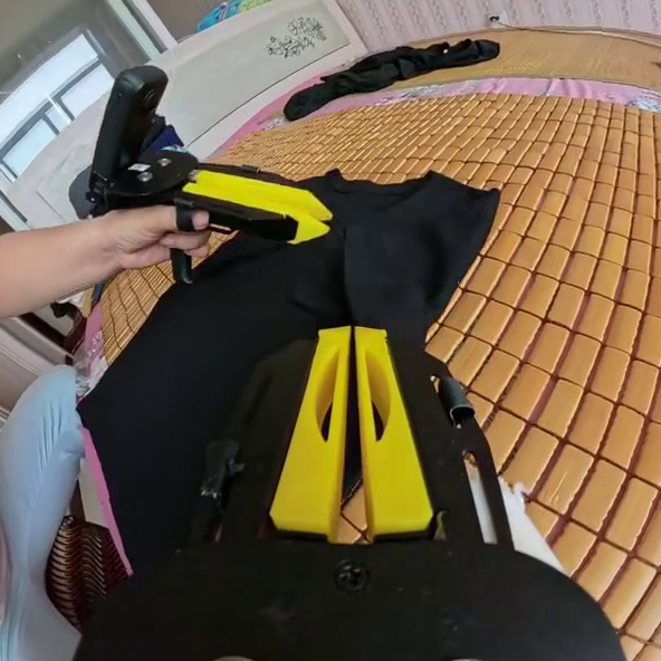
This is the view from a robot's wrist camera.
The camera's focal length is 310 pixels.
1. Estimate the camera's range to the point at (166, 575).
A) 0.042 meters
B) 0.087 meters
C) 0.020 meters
A
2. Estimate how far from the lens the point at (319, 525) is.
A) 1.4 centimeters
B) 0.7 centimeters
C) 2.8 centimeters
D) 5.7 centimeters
D
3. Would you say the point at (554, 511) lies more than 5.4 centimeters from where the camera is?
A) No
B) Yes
B
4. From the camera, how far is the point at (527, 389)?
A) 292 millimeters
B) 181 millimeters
B
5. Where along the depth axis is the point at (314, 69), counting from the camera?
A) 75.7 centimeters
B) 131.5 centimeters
B
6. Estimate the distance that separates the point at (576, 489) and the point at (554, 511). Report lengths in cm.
1.9 centimeters
